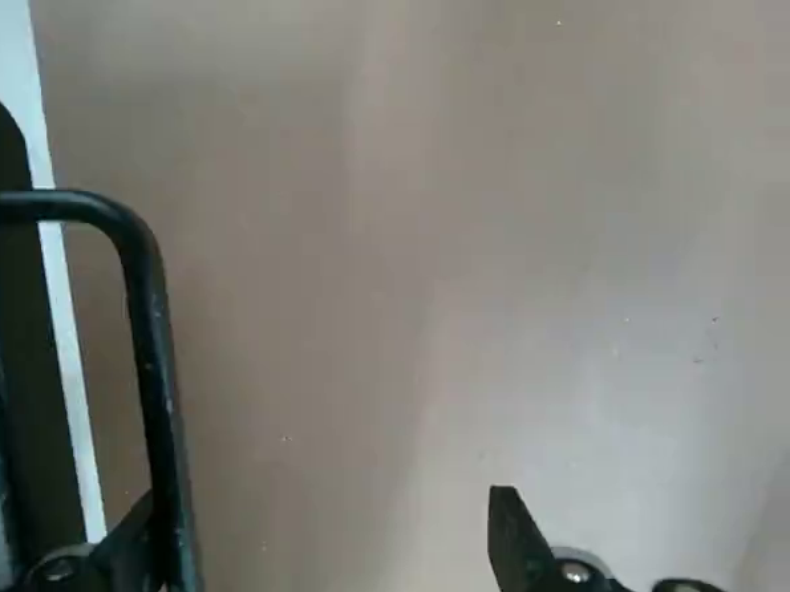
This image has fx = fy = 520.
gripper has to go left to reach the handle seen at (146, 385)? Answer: yes
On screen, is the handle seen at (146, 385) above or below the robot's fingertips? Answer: above
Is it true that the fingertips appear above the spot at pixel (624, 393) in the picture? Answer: no
